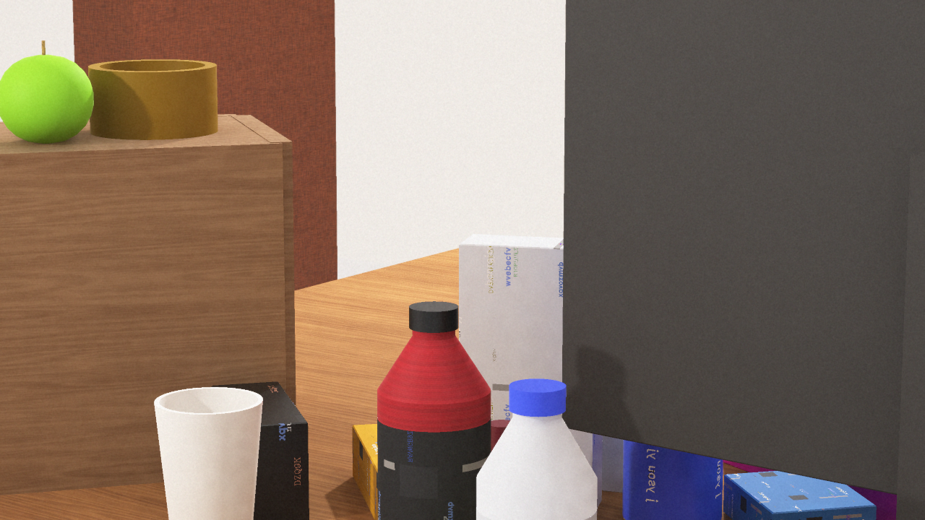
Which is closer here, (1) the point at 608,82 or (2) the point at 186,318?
(1) the point at 608,82

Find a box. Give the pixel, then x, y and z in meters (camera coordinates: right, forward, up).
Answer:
(791, 498), at (0.214, 1.414, -0.155)

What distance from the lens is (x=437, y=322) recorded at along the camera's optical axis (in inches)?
51.19

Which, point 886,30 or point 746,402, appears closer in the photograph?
point 886,30

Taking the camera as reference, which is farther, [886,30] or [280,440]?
[280,440]

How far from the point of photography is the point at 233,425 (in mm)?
1325

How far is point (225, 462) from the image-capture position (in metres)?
1.329

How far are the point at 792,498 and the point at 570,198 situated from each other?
249 millimetres

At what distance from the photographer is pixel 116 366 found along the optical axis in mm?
1519

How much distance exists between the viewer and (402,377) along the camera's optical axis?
4.272 feet

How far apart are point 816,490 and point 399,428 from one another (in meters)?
0.307

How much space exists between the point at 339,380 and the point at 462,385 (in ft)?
1.793

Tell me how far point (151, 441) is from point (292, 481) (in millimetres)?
142

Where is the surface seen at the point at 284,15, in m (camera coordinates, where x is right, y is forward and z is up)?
(-0.310, 3.789, 0.426)

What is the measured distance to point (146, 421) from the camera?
5.026 ft

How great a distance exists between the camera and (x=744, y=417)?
1.304m

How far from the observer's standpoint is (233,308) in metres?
1.535

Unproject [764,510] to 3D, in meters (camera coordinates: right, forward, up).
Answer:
(0.194, 1.398, -0.161)
